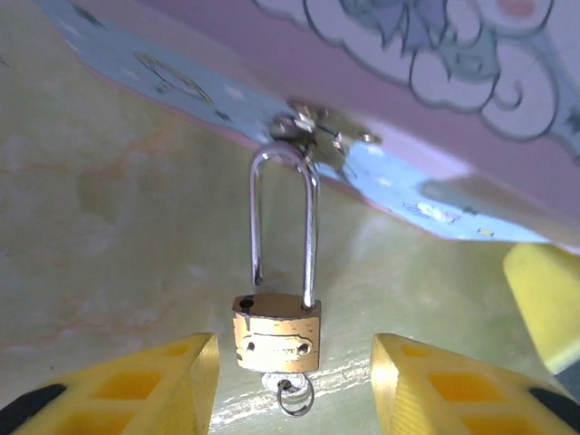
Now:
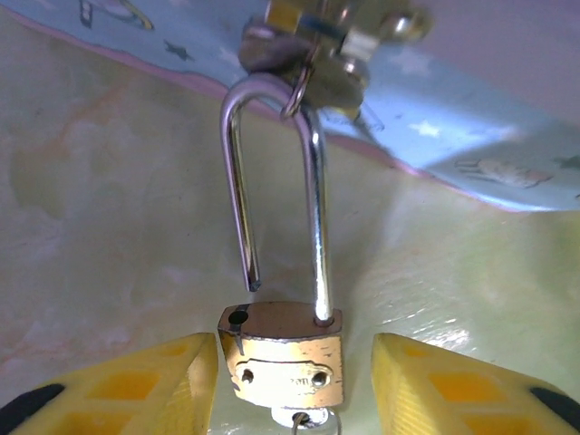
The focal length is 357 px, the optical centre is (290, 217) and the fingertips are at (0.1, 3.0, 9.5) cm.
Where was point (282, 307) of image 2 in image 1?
[278, 296]
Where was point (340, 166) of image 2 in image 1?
[325, 199]
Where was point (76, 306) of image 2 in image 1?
[119, 291]
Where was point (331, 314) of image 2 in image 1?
[314, 302]
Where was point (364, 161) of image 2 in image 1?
[342, 196]
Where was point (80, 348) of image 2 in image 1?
[119, 323]
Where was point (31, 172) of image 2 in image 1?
[94, 187]
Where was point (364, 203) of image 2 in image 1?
[340, 226]
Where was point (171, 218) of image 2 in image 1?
[197, 229]
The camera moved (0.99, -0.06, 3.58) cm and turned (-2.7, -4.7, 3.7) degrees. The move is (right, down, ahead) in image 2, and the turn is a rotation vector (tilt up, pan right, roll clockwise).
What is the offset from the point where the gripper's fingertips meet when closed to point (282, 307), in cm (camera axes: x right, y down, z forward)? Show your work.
Match in image 1: (278, 296)
Lens distortion: small
Without the rotation = (278, 296) rotated by (2.7, 4.7, -3.7) degrees = (312, 278)
Shift in x = 312 - 282 = 30 px
Pixels from centre = 312 - 290 = 22 px
Depth = (focal length * move right - pixels from centre * move ahead) / shift = (357 * 0.99 - 22 * 3.58) / 30 = (353.43 - 78.76) / 30 = 274.67 / 30 = 9.2 cm
Right of the camera = (x - centre x) * depth / focal length = (282 - 290) * 9.2 / 357 = -0.2 cm
Down from the camera = (y - centre y) * depth / focal length = (307 - 217) * 9.2 / 357 = 2.3 cm
Offset = (right, down, depth) - fingertips = (-0.2, 2.3, 9.2) - (0.1, 3.0, 9.5) = (-0.3, -0.7, -0.3) cm
Would the fingertips close on that exact spot? yes
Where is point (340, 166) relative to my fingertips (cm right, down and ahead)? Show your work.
Match in image 1: (325, 199)
Lens distortion: small
Without the rotation = (325, 199) rotated by (2.7, 4.7, -3.7) degrees = (353, 179)
Shift in x = 353 - 340 = 13 px
Pixels from centre = 353 - 290 = 63 px
Depth = (focal length * move right - pixels from centre * move ahead) / shift = (357 * 0.99 - 63 * 3.58) / 13 = (353.43 - 225.54) / 13 = 127.89 / 13 = 9.8 cm
Right of the camera = (x - centre x) * depth / focal length = (340 - 290) * 9.8 / 357 = 1.4 cm
Down from the camera = (y - centre y) * depth / focal length = (166 - 217) * 9.8 / 357 = -1.4 cm
Offset = (right, down, depth) - fingertips = (1.4, -1.4, 9.8) - (0.1, 3.0, 9.5) = (1.3, -4.4, 0.3) cm
Would the fingertips close on that exact spot? no
